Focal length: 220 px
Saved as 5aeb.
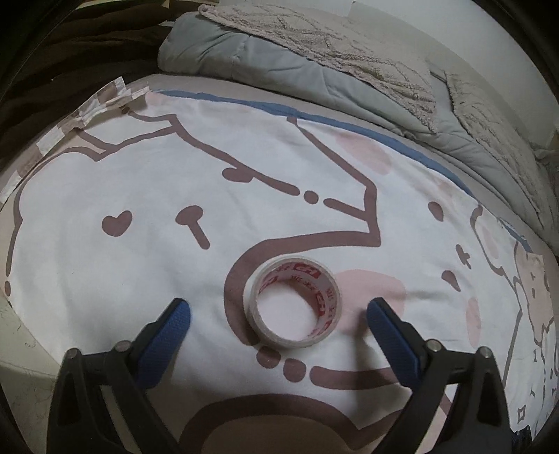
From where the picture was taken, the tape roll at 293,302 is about 0.12 meters away.
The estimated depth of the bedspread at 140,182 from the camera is 0.15 meters.
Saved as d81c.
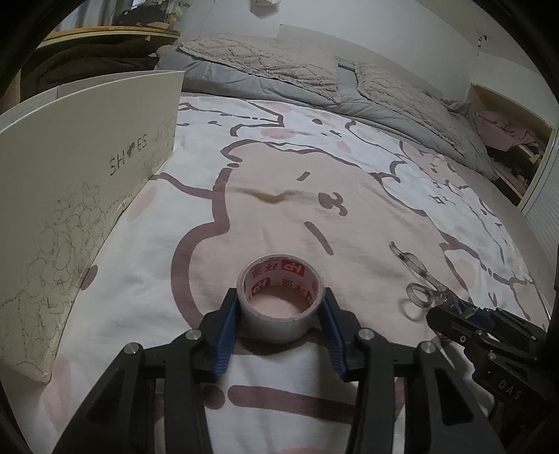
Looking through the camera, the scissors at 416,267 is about 0.16 meters away.
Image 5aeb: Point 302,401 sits 0.08 meters from the camera.
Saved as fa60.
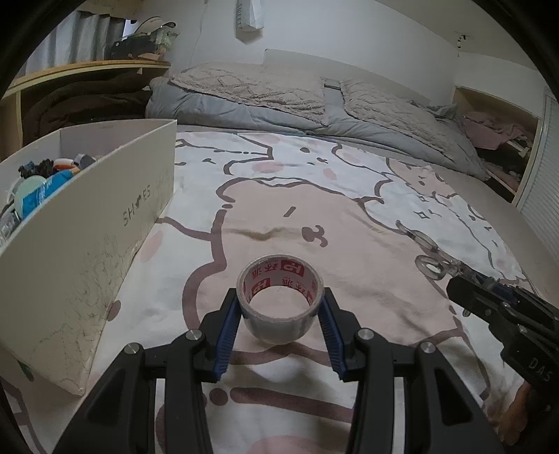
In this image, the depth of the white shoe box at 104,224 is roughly 0.12 meters.
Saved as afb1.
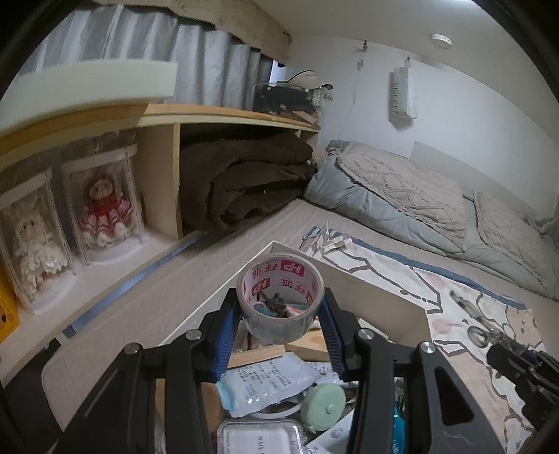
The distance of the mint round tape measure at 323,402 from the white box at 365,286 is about 0.18 meters.
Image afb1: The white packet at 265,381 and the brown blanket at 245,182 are 0.38 meters apart.
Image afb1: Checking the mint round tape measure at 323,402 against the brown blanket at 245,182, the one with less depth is the mint round tape measure.
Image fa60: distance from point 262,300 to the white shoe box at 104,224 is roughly 0.14 meters
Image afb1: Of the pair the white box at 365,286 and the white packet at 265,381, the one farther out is the white box.
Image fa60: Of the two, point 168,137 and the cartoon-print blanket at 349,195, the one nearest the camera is point 168,137.
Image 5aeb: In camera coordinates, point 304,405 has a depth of 0.08 meters.
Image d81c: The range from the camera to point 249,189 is 0.20 meters.
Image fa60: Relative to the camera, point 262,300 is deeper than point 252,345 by 0.03 meters.
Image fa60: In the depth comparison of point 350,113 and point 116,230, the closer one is point 116,230.
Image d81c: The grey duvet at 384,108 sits 0.72 meters from the camera.
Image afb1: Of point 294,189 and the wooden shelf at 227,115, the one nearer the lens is the wooden shelf at 227,115.
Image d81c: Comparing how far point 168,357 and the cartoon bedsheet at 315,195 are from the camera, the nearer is point 168,357.
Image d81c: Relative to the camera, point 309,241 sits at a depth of 0.17 meters.
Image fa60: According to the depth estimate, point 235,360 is 0.13 meters from the camera.
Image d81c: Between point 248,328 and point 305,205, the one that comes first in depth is point 248,328.
